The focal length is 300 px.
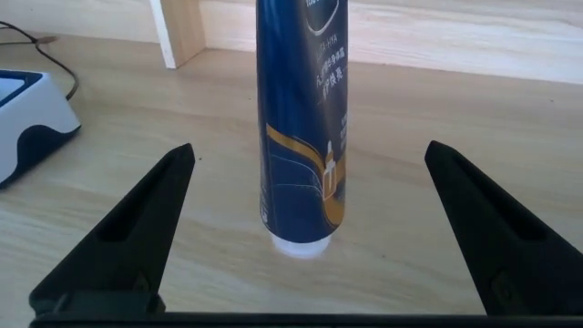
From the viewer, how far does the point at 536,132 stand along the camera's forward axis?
328 mm

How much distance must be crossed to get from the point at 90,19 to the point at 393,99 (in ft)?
1.945

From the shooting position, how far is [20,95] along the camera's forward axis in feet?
0.888

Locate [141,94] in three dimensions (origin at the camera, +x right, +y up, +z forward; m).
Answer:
(-0.204, 0.099, 0.410)

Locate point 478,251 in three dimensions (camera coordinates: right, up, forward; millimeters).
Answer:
(56, -25, 87)

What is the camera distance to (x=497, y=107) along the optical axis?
1.209ft

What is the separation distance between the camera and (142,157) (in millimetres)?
301

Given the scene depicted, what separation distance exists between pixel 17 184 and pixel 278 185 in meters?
0.268

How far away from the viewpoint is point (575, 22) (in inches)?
14.52

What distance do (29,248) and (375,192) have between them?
0.272 meters

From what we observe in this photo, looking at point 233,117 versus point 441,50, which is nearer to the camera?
point 233,117

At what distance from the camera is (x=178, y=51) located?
47.4 cm

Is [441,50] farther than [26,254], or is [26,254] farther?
[441,50]

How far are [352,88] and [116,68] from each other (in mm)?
379

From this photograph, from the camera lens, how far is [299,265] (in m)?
0.205

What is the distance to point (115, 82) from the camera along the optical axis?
0.441 meters

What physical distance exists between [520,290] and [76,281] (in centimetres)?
10.2

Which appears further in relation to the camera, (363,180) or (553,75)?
(553,75)

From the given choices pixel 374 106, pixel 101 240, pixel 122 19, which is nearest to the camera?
pixel 101 240

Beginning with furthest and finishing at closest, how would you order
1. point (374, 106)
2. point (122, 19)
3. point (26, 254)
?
point (122, 19), point (374, 106), point (26, 254)

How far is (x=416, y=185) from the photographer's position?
266 millimetres

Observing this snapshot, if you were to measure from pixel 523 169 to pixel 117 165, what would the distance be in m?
0.392

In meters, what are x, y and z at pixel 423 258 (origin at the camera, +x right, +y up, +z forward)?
(0.094, -0.065, 0.209)
